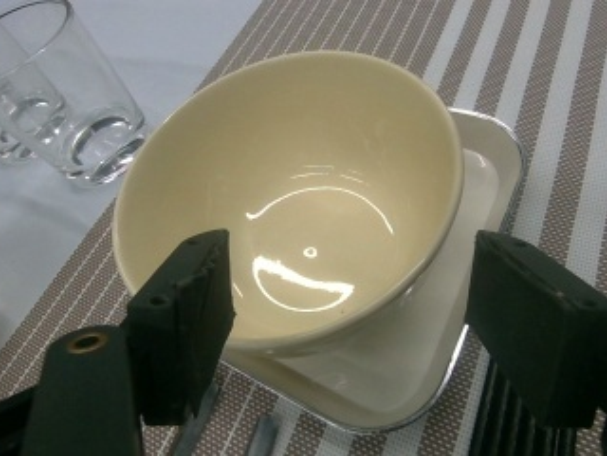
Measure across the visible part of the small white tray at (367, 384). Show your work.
True span ≈ 13.3 cm
Edges: (302, 407), (521, 172)
Span in the image = √((521 - 302)² + (407 - 172)²) = 321 px
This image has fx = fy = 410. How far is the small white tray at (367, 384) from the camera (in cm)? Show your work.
Depth = focal length × true span / span in the image = 410 × 13.3 / 321 = 17.0 cm
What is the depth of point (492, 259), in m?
0.09
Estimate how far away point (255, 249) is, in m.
0.19
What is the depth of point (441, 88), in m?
0.23
